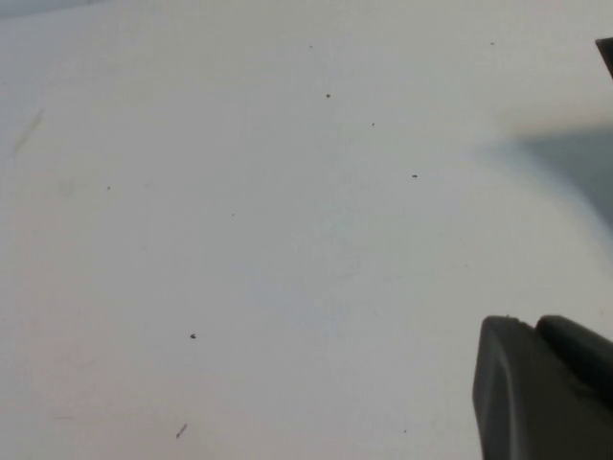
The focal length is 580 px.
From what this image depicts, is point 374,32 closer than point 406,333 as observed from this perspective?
No

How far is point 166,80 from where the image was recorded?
47.4cm

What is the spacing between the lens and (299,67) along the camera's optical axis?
0.466 m

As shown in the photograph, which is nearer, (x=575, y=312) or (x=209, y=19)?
(x=575, y=312)

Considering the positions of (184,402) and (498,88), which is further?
(498,88)

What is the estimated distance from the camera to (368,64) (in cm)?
45.8

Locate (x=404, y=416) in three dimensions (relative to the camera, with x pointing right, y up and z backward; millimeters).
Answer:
(42, -72, -241)

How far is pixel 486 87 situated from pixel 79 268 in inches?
11.74

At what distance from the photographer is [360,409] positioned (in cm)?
24.5

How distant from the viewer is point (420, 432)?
9.24 inches

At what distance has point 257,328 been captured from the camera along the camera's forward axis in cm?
28.2

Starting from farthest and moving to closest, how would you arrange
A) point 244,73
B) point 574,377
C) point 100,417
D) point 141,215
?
point 244,73
point 141,215
point 100,417
point 574,377

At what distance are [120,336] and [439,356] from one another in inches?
6.03

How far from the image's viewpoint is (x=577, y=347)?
97mm

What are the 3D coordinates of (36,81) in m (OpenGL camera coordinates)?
(-0.224, 0.136, -0.493)

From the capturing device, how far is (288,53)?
0.486m

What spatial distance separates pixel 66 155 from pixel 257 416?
0.834ft

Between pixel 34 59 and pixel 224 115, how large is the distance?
0.720 feet

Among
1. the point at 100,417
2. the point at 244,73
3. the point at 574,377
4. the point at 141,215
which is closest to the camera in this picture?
the point at 574,377

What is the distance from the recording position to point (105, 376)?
0.272 m

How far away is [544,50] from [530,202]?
0.603ft

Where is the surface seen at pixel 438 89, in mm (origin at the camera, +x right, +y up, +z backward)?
(97, 111, -421)

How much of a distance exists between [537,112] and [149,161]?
260mm
